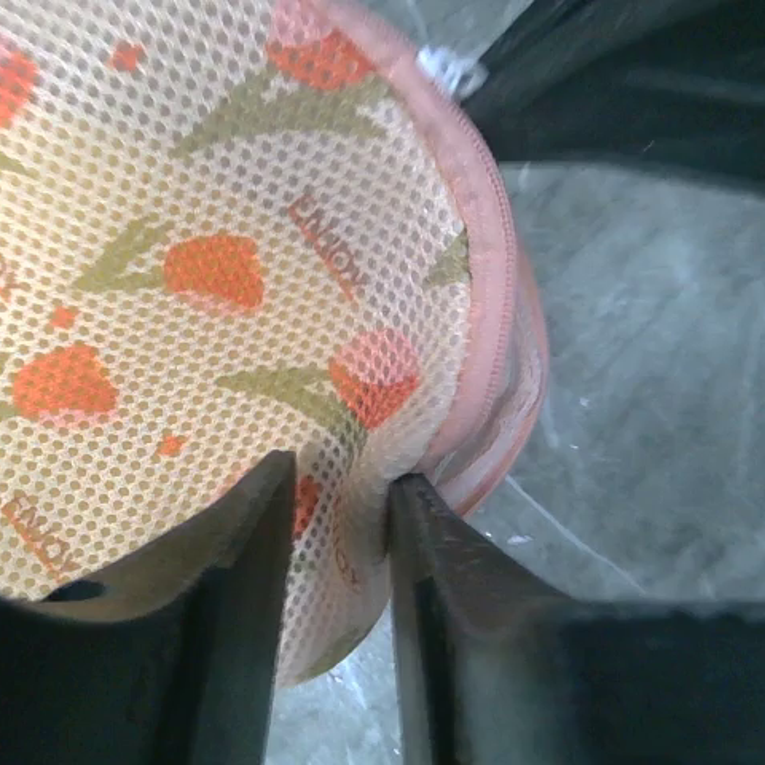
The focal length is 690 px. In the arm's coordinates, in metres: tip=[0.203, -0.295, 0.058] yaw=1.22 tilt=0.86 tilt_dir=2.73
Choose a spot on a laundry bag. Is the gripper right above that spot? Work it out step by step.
Laundry bag: at (62, 287)
Where the gripper would land: (341, 467)
Offset right in the image ≈ -0.057 m
Offset up in the image ≈ 0.037 m
Image right, in the arm's axes = (cos(yaw), sin(yaw)) = (cos(1.22), sin(1.22)) = (0.344, 0.939)
Image up, in the arm's axes = (-sin(yaw), cos(yaw)) = (-0.939, 0.344)
Move = offset right × image right + offset up × image up = -0.057 × (0.344, 0.939) + 0.037 × (-0.939, 0.344) = (-0.054, -0.041) m
Target = tip + move = (0.203, -0.295) + (-0.054, -0.041) = (0.149, -0.336) m
Distance to move = √((-0.054)² + (-0.041)²) = 0.068 m
Lined up (within 0.02 m)? 0.068 ≥ 0.02, so no
